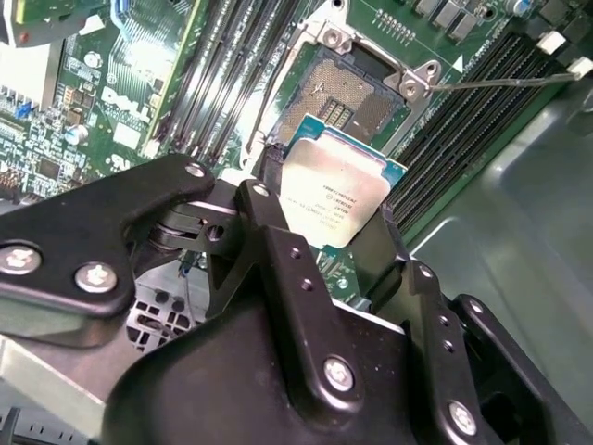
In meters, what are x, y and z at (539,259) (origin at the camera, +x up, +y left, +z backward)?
(-0.017, -0.107, -0.159)

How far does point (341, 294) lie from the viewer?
27.6 cm

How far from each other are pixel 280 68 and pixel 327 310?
0.143m

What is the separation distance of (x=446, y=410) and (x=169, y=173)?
0.276 ft

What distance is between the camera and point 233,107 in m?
0.193

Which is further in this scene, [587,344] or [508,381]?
[587,344]

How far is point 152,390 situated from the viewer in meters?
0.052

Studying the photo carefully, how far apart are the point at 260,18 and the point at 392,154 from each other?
99 mm

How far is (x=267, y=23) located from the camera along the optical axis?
0.559 ft

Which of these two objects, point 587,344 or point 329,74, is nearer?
point 587,344

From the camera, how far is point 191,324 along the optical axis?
0.303 m

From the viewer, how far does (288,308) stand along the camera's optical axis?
0.070 metres

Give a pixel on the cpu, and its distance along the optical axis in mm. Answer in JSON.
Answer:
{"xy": [338, 185], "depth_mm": 144}

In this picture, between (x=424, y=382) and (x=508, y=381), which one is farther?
(x=508, y=381)

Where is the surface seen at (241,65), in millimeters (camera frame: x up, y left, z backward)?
(77, 27, -181)

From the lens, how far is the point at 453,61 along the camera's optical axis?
179mm

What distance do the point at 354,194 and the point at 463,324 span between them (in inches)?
2.41

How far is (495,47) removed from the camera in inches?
6.74
